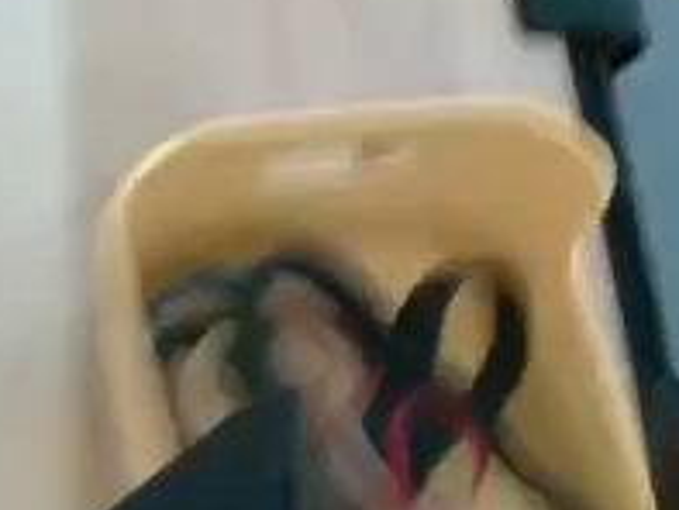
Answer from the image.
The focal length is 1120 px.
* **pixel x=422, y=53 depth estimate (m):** 0.40
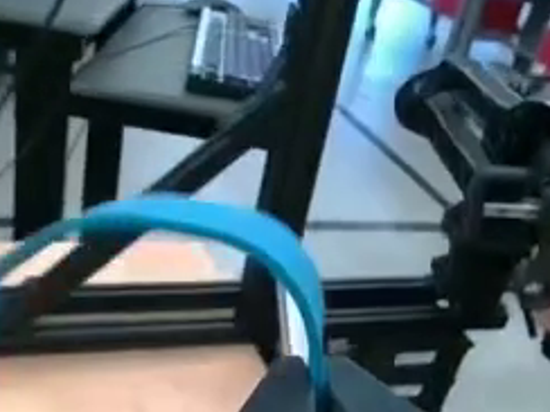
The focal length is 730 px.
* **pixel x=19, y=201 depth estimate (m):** 1.07
